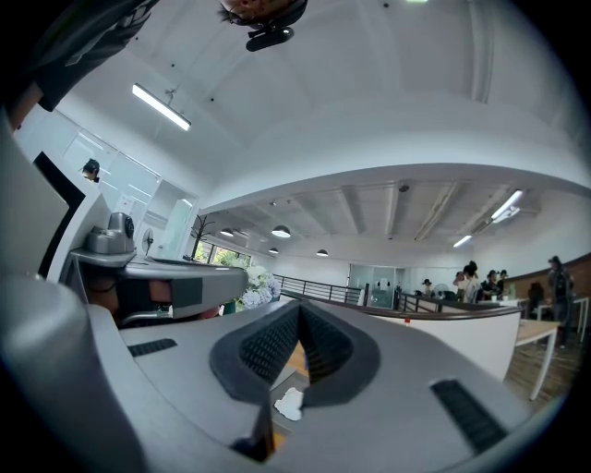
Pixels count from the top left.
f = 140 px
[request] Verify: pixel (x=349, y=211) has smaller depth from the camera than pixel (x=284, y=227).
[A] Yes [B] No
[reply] B
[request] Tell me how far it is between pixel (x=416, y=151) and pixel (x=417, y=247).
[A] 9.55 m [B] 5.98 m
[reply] B
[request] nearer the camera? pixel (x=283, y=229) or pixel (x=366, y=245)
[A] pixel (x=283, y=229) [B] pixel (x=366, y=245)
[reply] A
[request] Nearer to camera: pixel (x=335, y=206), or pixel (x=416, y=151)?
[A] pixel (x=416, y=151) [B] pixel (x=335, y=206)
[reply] A
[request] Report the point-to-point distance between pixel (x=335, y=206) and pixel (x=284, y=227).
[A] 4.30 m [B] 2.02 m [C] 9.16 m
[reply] B
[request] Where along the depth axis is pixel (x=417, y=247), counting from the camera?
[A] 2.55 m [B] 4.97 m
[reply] B
